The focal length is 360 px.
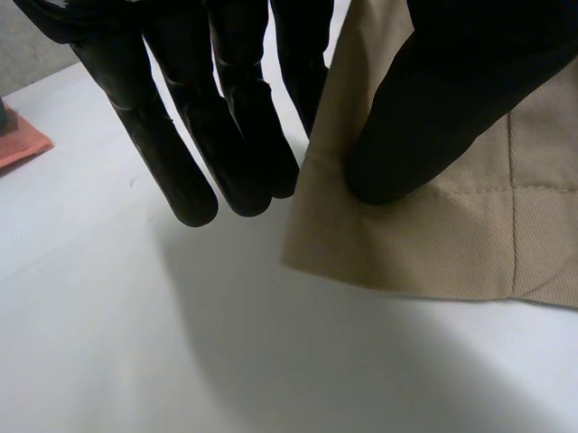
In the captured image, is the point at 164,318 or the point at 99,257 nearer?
the point at 164,318

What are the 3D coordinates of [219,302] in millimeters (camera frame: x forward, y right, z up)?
(144, -29, -34)

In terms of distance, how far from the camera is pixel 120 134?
11.09 inches

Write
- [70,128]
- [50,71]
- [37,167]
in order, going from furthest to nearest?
1. [50,71]
2. [70,128]
3. [37,167]

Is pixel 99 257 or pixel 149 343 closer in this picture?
pixel 149 343

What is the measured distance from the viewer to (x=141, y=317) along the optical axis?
14.6cm

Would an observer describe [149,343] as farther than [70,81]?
No

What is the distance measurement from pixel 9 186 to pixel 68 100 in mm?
185

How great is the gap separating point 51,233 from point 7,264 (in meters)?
0.026

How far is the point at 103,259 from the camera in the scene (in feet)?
0.573

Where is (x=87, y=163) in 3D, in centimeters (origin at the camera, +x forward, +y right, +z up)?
(26.0, -15.0, 4.1)

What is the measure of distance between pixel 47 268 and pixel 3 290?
2.3 cm

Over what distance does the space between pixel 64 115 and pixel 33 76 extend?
309mm

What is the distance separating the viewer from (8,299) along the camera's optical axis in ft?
0.564

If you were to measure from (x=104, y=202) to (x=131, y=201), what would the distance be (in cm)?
2.1

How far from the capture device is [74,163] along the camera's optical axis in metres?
0.266

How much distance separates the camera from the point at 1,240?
0.213m

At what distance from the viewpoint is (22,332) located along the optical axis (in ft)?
0.506

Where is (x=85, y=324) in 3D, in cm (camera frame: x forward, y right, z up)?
(14.9, -8.7, -4.4)

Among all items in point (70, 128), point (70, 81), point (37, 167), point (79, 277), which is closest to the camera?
point (79, 277)

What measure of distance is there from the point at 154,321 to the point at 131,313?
13 mm

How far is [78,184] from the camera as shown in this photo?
239 millimetres

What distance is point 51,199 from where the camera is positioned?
0.234 metres
